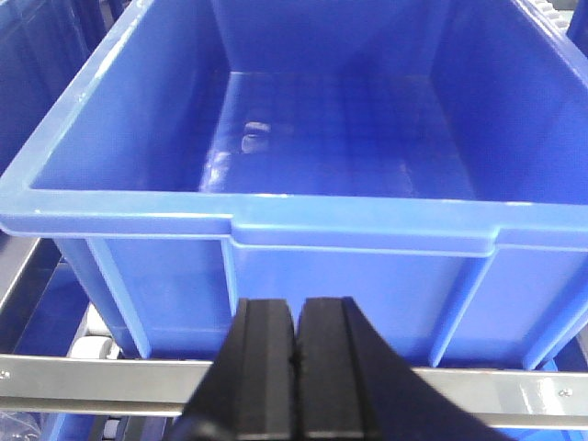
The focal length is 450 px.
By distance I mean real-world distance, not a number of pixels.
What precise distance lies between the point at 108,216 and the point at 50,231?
3.0cm

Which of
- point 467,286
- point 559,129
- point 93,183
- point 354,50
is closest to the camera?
point 467,286

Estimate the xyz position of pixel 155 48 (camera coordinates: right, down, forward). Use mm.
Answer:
(-127, -144, 413)

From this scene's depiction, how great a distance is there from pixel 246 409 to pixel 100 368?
286 mm

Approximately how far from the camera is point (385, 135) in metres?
0.55

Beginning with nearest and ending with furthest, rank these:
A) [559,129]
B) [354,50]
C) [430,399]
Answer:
1. [430,399]
2. [559,129]
3. [354,50]

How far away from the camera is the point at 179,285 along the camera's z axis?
0.881 feet

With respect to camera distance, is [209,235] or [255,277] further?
[255,277]

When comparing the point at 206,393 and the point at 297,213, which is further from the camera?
the point at 297,213

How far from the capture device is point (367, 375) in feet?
0.26

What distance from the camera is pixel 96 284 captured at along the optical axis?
27.0 centimetres

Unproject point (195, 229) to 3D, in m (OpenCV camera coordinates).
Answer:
(-0.047, 0.011, 0.214)

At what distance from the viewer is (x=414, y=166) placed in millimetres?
505

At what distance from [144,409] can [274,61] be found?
0.48 metres

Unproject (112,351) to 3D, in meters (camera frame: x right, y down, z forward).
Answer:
(-0.139, 0.111, 0.345)

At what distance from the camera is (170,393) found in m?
0.33

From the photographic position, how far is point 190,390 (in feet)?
1.08

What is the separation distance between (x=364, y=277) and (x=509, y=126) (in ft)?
0.81

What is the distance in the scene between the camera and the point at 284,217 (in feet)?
0.69

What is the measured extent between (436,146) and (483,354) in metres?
0.28

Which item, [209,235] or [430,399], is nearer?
[430,399]

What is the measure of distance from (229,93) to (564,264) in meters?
0.48

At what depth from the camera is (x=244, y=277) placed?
257 mm
